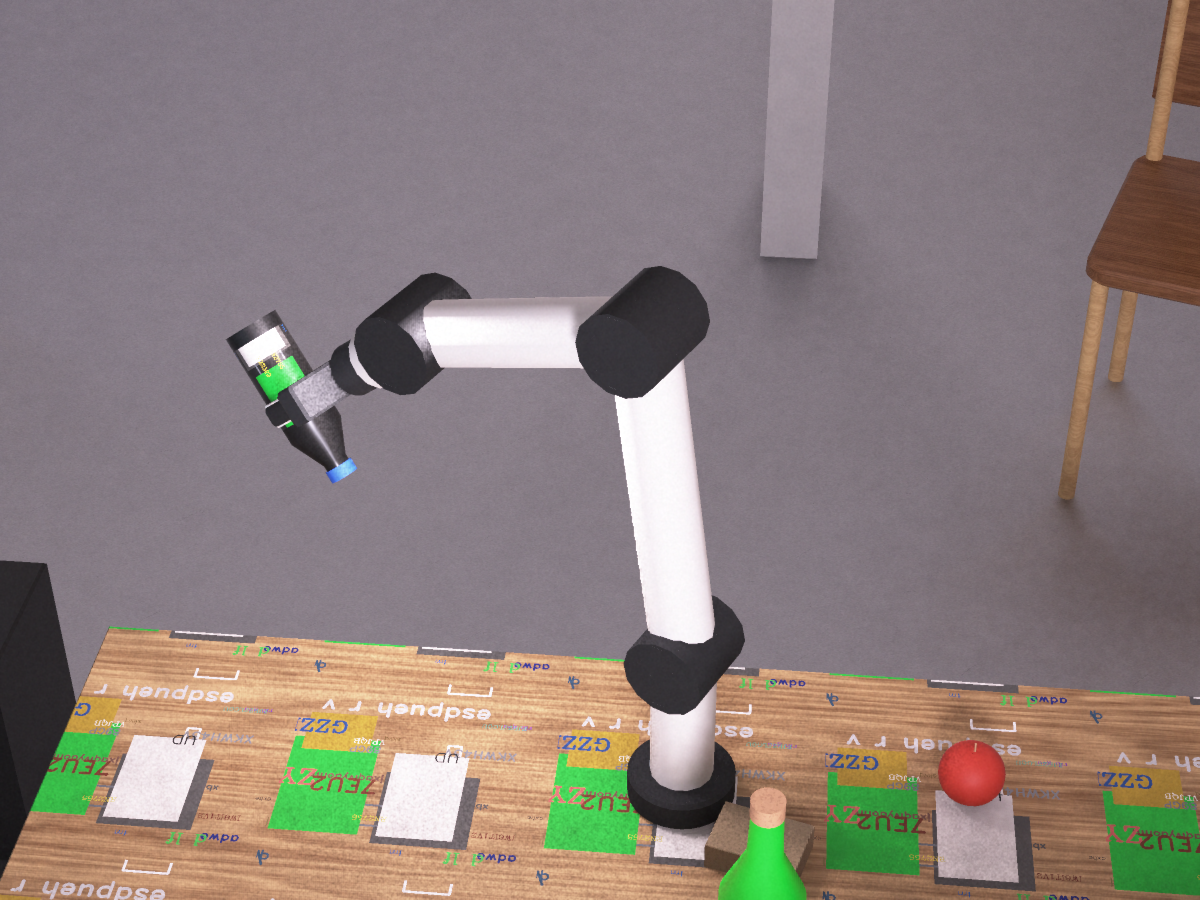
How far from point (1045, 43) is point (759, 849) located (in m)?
3.597

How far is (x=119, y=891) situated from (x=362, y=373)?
1.842 ft

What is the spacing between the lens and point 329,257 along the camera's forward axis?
4.219m

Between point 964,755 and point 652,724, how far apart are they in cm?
31.8

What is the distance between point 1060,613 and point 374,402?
1284 mm

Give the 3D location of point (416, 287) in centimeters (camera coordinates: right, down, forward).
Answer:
(-17.5, -15.5, 199.9)

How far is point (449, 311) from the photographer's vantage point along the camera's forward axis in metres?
1.953

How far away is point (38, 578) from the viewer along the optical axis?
2870mm

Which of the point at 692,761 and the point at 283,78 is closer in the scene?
the point at 692,761

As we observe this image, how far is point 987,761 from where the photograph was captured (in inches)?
83.16

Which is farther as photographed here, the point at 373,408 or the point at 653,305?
the point at 373,408

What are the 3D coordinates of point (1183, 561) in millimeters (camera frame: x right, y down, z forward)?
(957, 183, 3446)

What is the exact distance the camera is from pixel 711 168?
4504 mm

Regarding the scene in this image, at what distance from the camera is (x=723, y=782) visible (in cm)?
212.4

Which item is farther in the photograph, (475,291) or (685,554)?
(475,291)

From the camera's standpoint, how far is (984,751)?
6.958 ft

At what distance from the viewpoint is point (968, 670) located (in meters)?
3.239
